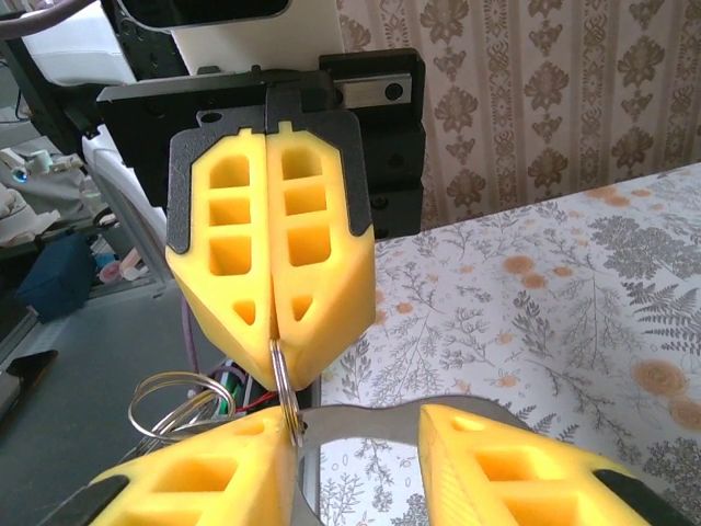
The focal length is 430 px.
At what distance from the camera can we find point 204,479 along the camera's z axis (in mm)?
72

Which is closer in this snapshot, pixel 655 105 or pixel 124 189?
pixel 124 189

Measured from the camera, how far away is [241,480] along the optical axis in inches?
2.48

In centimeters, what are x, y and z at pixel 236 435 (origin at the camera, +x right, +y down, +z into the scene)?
(-2.1, 3.1, 7.7)

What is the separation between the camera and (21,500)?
1.500 ft

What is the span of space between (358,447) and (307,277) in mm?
351

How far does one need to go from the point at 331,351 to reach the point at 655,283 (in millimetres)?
506

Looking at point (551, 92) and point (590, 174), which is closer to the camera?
point (551, 92)

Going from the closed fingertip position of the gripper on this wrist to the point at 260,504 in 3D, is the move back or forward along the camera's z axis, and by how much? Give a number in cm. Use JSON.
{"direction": "back", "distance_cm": 3.2}

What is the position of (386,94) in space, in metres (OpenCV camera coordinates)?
(0.011, -0.056, 0.143)

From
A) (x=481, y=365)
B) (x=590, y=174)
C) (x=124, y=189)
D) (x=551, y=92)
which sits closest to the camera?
(x=124, y=189)

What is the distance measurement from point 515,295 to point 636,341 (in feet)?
0.446

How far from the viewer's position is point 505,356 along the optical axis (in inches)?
17.64

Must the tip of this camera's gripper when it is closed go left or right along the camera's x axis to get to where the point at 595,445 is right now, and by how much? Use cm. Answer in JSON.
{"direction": "right", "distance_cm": 19.9}

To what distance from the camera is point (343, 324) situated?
4.14 inches

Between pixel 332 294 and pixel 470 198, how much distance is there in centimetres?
69.8

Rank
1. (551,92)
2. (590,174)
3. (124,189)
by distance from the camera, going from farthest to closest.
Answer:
(590,174)
(551,92)
(124,189)

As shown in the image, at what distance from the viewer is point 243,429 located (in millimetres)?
79

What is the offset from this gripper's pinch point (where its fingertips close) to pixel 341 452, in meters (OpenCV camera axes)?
(-0.013, 0.145, 0.313)

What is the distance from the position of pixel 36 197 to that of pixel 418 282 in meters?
1.119

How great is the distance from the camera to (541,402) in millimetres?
394

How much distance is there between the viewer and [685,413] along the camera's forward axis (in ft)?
1.155

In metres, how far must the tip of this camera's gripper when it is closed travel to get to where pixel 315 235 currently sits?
0.045

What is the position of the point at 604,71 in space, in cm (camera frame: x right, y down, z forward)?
(38.3, -29.2, 64.6)

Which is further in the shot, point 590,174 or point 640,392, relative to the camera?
point 590,174

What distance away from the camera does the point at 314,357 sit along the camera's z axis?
10.0 cm

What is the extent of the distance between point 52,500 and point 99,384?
6.50 inches
